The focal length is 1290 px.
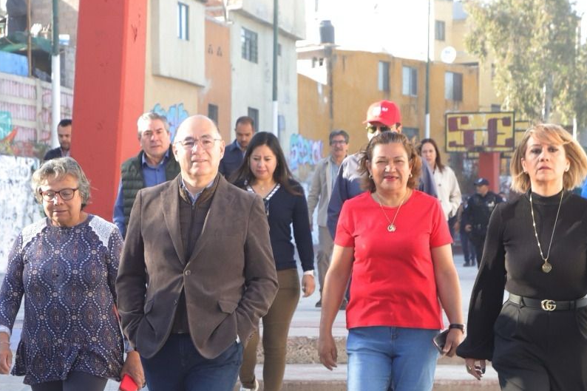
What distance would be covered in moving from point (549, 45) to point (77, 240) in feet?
140

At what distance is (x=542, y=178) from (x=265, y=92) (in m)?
40.4

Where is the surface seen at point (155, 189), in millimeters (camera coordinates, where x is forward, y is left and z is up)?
(5469, 586, 25)

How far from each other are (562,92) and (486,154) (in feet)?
22.4

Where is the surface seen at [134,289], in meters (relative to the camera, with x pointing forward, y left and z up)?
(5.41, 0.67, -0.40)

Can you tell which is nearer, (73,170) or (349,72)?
(73,170)

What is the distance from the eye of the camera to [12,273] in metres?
5.66

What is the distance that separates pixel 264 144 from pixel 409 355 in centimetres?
236

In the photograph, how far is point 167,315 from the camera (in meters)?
5.18

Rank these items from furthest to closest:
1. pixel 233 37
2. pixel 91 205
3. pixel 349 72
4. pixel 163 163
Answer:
pixel 349 72 → pixel 233 37 → pixel 91 205 → pixel 163 163

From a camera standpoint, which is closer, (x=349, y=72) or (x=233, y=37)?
(x=233, y=37)

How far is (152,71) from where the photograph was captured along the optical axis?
3597 cm

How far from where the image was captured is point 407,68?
60.5 metres

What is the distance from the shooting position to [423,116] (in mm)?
61503

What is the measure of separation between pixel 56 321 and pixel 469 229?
2063cm

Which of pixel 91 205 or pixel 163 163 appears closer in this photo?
pixel 163 163

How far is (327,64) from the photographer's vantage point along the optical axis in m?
53.4

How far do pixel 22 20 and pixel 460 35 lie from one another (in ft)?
144

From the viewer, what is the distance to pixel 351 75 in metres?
55.8

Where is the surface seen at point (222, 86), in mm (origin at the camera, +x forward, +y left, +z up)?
(41890, 2291, 3523)

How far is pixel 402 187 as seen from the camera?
5829mm

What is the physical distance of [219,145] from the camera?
17.8ft

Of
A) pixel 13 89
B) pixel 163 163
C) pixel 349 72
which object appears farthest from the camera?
pixel 349 72
